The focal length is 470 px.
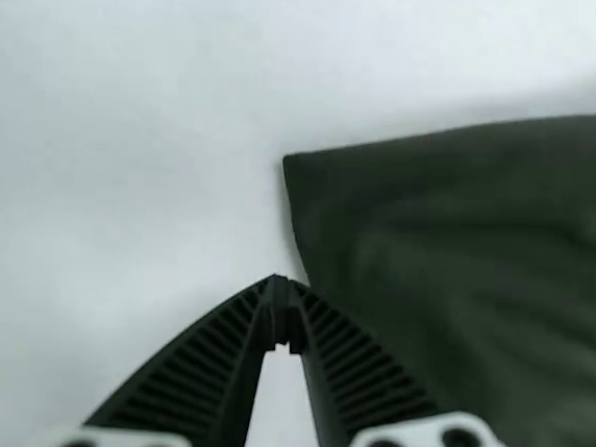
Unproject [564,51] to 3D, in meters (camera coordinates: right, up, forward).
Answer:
(0.089, 0.057, 0.155)

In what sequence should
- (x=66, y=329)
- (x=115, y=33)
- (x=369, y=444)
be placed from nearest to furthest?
(x=369, y=444) < (x=115, y=33) < (x=66, y=329)

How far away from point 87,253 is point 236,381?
11.3cm

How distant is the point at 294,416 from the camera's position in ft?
0.664

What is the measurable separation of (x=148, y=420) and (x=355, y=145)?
0.371ft

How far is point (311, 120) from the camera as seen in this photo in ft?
0.540

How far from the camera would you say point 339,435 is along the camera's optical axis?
0.260ft

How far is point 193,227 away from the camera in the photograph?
17.7 centimetres

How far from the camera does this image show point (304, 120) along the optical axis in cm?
16.5

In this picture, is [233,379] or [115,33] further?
[115,33]

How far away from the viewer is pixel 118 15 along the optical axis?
0.155 m

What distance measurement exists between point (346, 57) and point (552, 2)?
0.226 ft

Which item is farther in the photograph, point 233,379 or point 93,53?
point 93,53

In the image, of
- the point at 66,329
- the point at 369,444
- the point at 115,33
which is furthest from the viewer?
the point at 66,329

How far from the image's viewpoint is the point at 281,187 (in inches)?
6.74

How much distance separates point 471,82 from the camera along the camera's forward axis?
0.523 feet

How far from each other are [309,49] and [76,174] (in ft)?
0.308

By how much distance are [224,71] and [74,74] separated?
1.98 inches

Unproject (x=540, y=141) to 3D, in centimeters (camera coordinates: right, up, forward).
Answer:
(8.4, 2.9, 16.2)

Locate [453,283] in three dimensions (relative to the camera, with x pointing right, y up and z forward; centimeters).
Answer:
(5.9, -2.3, 17.6)

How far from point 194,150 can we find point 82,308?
0.080m

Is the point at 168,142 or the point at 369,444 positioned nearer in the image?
the point at 369,444

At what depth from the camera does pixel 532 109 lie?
16.1cm
